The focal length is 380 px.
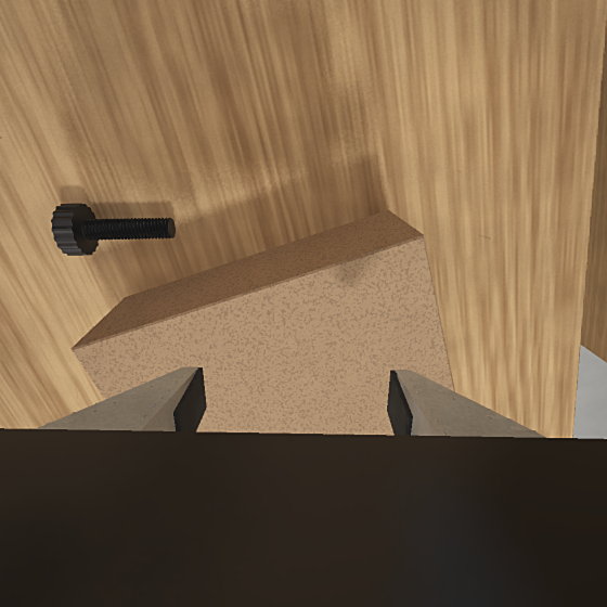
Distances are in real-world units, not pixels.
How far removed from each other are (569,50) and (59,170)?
0.236 m

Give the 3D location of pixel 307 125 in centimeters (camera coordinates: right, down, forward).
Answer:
(0.2, -8.2, 17.4)

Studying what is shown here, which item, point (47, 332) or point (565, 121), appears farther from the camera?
point (47, 332)

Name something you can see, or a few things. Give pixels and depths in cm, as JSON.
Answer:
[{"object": "box", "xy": [286, 332], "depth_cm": 15.3}, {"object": "bolt", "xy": [85, 230], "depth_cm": 17.4}]

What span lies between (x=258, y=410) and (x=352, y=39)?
0.165m

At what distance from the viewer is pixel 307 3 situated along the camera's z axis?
6.15 inches

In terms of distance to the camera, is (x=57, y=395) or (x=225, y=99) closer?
(x=225, y=99)

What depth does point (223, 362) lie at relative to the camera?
15.7cm

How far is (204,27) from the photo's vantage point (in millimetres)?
158

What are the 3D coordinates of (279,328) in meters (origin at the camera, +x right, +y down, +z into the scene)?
(-0.010, 0.010, 0.152)

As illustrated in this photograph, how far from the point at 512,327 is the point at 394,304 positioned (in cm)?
11.1

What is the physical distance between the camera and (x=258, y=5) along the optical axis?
0.511 feet

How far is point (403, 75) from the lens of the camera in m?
0.167

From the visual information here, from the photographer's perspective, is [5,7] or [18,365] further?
[18,365]

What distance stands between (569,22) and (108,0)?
0.192 meters

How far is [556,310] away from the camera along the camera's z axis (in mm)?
216

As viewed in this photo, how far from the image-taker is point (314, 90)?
0.169m

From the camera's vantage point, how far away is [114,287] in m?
0.202
